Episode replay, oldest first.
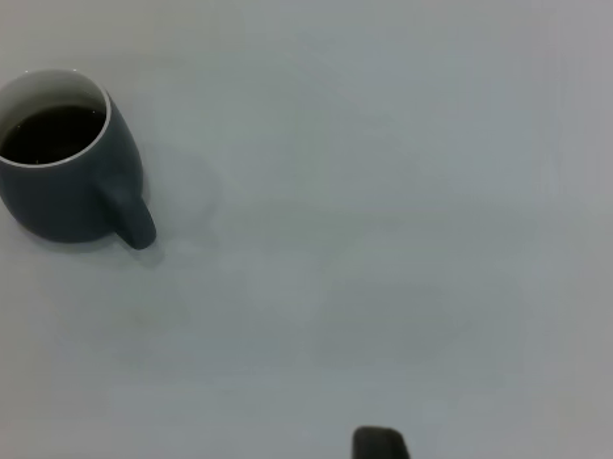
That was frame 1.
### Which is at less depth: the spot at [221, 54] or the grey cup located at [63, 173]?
grey cup located at [63, 173]

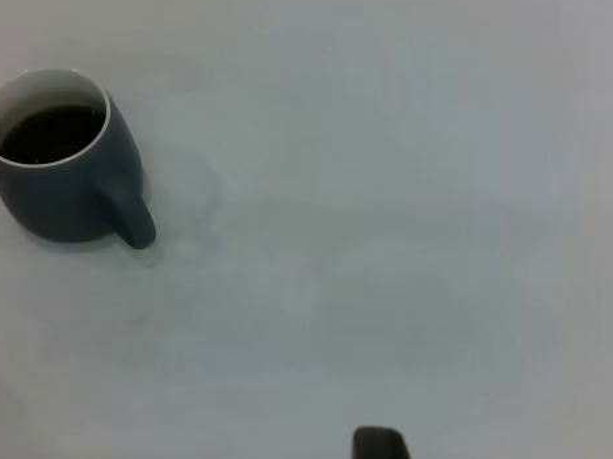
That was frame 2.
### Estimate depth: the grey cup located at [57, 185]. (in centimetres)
48.7

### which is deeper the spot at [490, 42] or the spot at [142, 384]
spot at [490, 42]

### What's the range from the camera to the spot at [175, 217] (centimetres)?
55.6

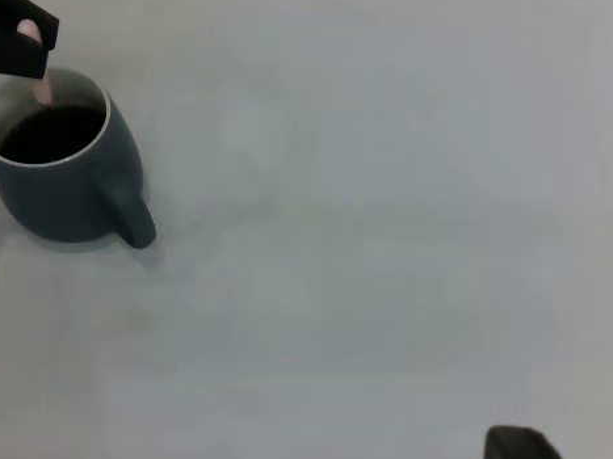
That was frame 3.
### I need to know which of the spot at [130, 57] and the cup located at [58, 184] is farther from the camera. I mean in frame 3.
spot at [130, 57]

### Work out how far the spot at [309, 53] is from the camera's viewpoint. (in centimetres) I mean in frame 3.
64.4

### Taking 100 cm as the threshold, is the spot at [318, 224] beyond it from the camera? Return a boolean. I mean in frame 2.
False

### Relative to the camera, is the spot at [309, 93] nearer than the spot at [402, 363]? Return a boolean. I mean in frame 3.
False

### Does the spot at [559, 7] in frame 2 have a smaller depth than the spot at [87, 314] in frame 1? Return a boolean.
False

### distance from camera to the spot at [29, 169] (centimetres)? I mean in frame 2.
47.3

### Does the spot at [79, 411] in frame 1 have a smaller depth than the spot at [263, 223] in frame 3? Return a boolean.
True

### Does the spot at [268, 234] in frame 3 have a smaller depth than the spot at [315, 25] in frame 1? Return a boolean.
True

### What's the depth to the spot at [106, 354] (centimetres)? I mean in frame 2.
49.8

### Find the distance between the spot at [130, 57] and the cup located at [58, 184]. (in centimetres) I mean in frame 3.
18.2

